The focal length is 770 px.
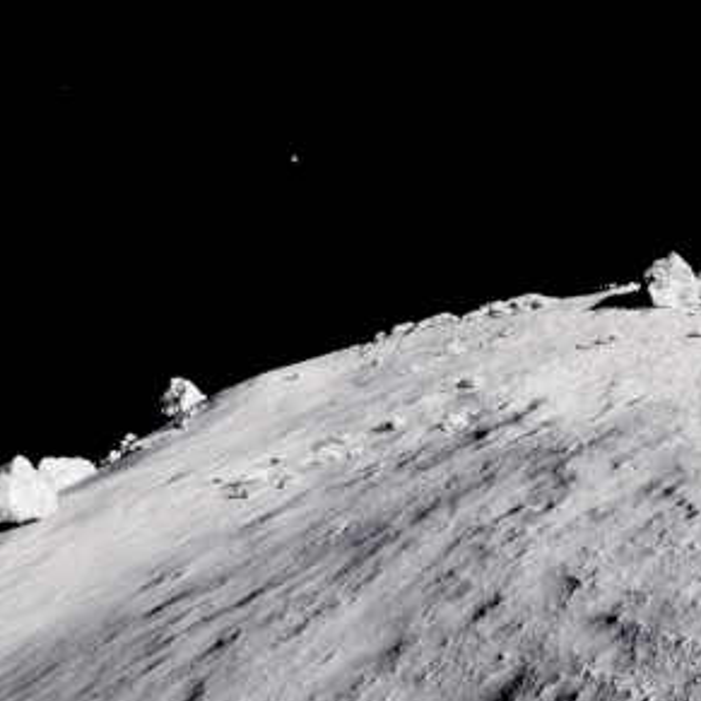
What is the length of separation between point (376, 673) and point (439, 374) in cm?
3232

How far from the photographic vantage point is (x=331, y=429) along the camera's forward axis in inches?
1305

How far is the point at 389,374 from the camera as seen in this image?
150 feet

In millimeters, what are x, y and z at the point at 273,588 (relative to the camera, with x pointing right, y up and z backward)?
(-1206, -4194, -13778)

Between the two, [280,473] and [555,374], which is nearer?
[280,473]

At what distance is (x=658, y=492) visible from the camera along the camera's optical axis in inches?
415

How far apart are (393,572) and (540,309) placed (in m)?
42.2

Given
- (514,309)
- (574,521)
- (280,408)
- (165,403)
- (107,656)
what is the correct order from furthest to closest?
(165,403) → (514,309) → (280,408) → (107,656) → (574,521)

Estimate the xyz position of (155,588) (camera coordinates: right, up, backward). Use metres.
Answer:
(-4.04, -5.28, -17.83)

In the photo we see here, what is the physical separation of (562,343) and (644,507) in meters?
29.5

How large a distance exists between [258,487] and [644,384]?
1342 centimetres

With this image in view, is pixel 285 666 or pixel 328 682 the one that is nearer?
pixel 328 682

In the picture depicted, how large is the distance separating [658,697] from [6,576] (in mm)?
23866

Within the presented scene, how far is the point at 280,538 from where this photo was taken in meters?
18.3

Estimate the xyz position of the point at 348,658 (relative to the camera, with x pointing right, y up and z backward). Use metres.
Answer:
(0.04, -3.61, -9.02)

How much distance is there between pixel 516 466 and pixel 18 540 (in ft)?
66.8

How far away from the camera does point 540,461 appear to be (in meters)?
15.9

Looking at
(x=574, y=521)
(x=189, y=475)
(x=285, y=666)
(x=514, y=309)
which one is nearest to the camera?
(x=285, y=666)

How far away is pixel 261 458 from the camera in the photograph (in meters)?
31.3

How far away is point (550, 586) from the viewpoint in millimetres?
8453

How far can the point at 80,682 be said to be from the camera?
12.9 metres

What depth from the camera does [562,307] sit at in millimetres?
49762

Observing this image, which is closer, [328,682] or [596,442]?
[328,682]
